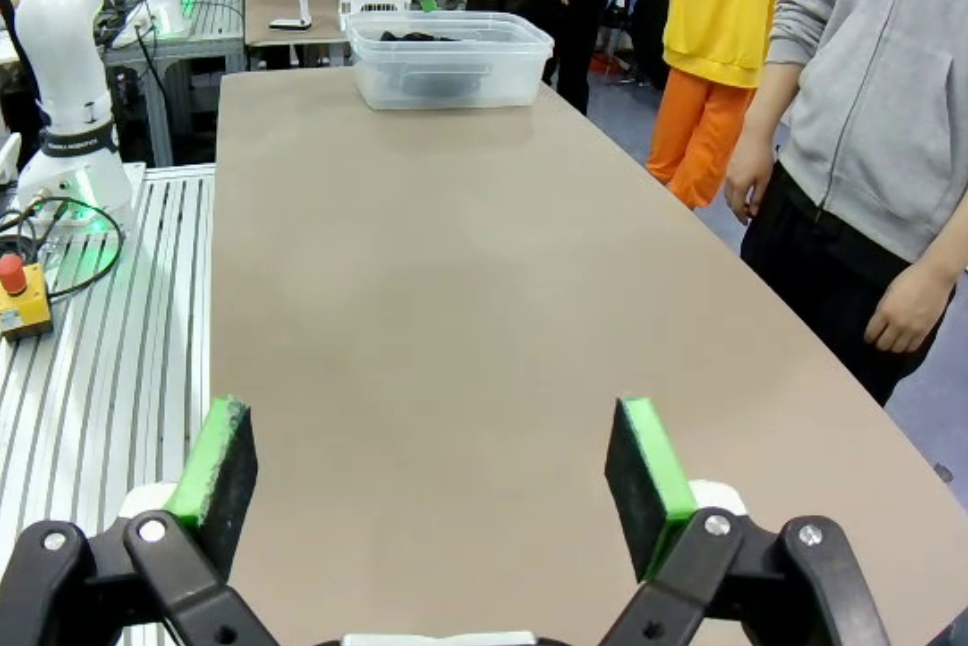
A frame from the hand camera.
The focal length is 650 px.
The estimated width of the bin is 31.4cm.
